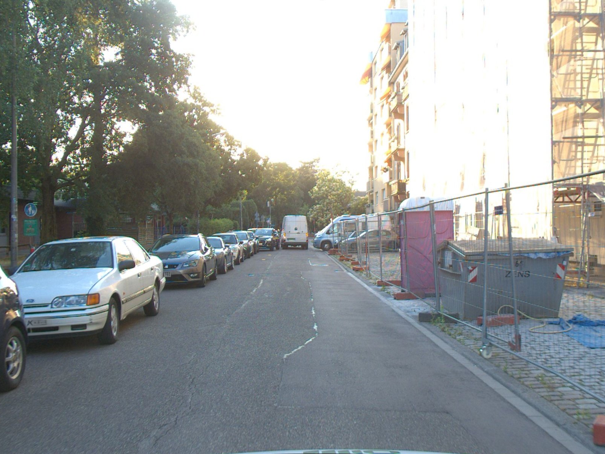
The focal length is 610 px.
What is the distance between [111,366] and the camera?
276 inches

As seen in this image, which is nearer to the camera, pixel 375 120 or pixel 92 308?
pixel 92 308

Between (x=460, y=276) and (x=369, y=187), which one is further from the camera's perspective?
(x=369, y=187)

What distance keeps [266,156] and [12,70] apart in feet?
139

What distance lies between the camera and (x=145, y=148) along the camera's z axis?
1030 inches

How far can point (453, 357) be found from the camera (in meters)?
7.57

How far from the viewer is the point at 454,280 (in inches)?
442

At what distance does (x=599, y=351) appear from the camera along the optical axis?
7395mm

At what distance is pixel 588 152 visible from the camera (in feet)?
58.6

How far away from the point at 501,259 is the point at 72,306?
6.59m

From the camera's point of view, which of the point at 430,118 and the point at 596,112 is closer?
the point at 596,112

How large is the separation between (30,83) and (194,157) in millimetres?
18648

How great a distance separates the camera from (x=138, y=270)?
392 inches

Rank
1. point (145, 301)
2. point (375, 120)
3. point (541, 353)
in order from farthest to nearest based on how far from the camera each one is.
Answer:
point (375, 120) > point (145, 301) > point (541, 353)

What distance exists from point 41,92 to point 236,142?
138 feet

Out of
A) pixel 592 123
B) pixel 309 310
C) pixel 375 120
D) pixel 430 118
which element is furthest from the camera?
pixel 375 120

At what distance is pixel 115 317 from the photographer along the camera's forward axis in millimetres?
8407

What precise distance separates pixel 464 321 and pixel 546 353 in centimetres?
191

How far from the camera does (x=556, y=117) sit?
1472cm

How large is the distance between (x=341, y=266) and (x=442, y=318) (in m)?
17.4

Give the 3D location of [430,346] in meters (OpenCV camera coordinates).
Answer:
(1.73, 1.55, 8.23)

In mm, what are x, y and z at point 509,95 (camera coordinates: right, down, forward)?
(6067, -3674, 17727)

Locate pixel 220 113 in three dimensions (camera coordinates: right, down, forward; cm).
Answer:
(-755, -997, 5643)
